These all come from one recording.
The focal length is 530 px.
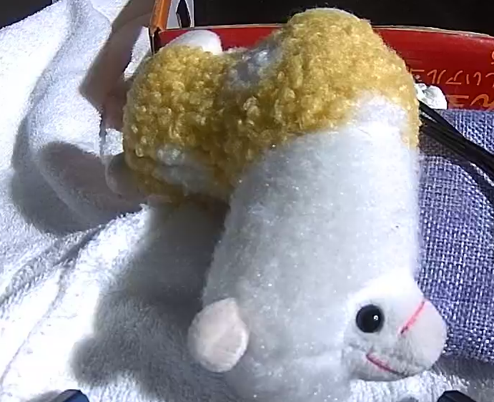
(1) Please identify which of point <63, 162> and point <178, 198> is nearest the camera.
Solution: point <178, 198>
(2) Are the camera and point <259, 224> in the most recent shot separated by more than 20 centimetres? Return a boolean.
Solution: false
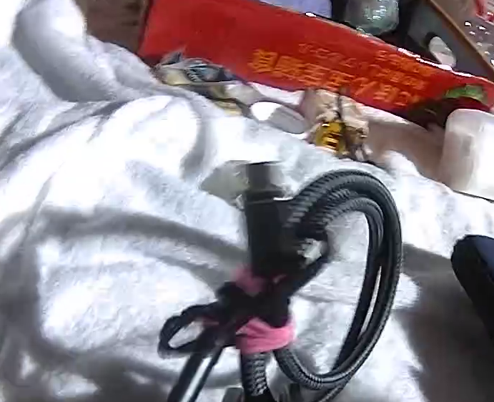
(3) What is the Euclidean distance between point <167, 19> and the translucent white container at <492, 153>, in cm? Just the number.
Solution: 25.4
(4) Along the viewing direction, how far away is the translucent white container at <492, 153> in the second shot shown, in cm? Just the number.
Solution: 36.7
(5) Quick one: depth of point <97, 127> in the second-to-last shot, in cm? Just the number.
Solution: 30.0
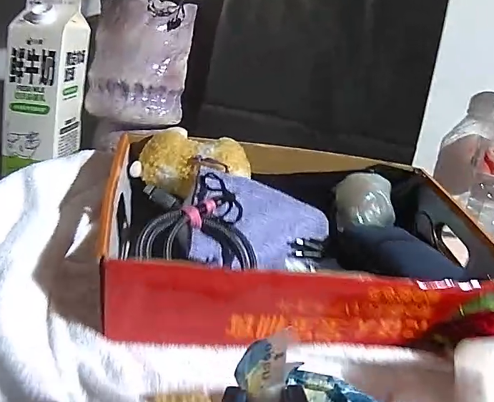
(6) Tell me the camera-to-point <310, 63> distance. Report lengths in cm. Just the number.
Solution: 58.5
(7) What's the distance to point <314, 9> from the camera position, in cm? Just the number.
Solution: 57.3
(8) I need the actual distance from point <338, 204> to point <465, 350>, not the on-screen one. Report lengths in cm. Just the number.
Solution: 22.1
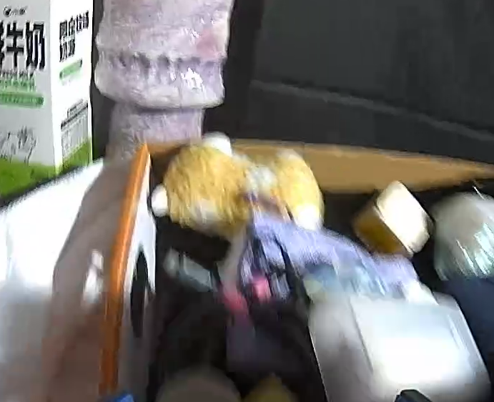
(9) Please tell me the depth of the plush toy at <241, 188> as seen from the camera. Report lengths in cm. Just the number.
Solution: 32.7
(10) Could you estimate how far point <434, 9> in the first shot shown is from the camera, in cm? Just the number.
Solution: 39.8
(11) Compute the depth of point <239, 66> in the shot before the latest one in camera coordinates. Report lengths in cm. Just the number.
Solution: 58.7
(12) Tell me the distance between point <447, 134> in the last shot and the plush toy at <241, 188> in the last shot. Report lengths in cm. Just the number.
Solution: 20.8
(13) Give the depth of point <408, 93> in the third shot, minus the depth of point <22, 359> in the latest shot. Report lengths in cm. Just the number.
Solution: 31.1
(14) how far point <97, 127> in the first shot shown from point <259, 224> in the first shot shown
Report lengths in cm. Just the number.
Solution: 19.9
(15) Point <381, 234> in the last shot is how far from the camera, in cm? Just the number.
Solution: 36.0
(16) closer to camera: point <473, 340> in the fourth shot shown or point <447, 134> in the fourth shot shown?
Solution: point <473, 340> in the fourth shot shown
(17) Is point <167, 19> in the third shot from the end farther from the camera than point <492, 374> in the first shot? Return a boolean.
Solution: true
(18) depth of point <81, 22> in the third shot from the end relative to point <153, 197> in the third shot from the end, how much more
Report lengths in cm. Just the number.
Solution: 12.3
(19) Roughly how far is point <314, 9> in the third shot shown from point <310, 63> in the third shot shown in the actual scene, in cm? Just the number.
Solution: 6.3
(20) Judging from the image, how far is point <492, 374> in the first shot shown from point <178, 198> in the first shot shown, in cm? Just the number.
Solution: 11.6
